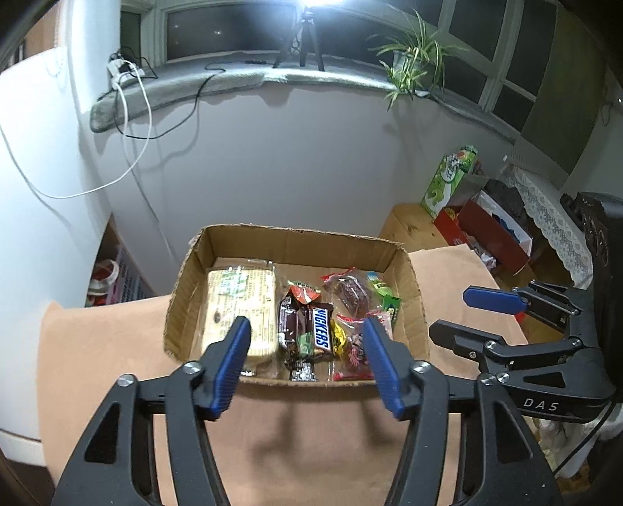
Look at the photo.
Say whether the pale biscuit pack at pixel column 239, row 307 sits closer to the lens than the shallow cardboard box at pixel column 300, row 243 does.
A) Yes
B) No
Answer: A
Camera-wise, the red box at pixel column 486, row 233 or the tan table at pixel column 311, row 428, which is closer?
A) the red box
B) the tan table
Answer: B
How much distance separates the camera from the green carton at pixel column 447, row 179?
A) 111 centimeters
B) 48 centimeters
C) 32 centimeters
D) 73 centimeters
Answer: D
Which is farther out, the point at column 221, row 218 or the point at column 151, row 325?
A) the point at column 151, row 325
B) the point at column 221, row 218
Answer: B
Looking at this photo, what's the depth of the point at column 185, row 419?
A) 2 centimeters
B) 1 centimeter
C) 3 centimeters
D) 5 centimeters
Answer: D
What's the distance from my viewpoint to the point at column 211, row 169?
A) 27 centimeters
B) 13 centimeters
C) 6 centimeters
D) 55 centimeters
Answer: D
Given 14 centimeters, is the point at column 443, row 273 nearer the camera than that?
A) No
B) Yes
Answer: A
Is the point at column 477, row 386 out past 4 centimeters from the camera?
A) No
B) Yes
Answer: B
